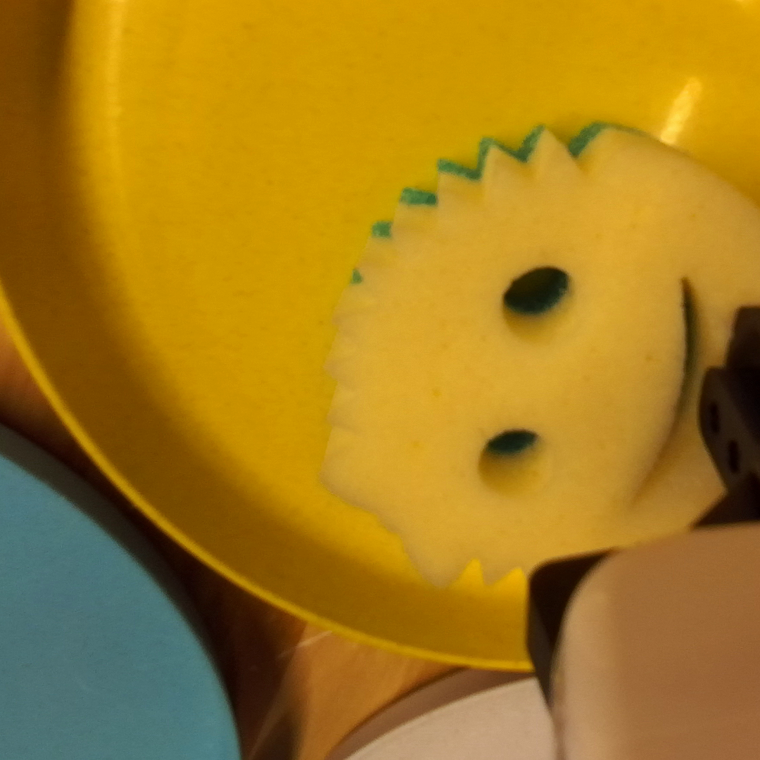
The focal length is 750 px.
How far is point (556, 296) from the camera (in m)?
0.166
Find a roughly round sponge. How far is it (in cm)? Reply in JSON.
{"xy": [554, 281], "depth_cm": 16.8}
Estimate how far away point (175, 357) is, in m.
0.183
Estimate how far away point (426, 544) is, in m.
0.170
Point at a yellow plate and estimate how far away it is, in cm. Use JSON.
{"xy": [193, 141], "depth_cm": 16.4}
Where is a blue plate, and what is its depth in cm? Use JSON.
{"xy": [5, 644], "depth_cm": 21.7}
